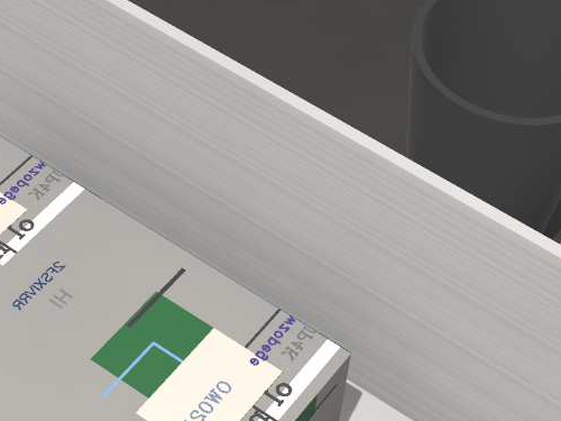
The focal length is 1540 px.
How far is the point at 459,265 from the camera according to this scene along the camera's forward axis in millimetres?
456

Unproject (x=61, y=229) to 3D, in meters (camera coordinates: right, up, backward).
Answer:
(-0.070, -0.006, -0.495)

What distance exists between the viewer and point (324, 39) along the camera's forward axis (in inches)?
25.33

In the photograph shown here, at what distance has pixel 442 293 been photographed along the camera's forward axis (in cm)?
47.0

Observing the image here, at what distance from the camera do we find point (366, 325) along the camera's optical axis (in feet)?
1.66

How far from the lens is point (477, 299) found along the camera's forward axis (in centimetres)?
46.1

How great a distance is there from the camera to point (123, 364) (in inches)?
18.29

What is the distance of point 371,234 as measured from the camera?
0.47 metres

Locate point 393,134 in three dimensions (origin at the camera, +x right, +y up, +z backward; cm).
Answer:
(4.5, 3.0, -61.3)

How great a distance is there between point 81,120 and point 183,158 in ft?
0.15

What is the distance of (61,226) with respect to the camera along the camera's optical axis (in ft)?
1.63

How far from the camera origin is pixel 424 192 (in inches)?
17.48

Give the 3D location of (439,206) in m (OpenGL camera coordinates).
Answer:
(0.046, 0.001, -0.444)

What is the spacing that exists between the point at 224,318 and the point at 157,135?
7.0 centimetres
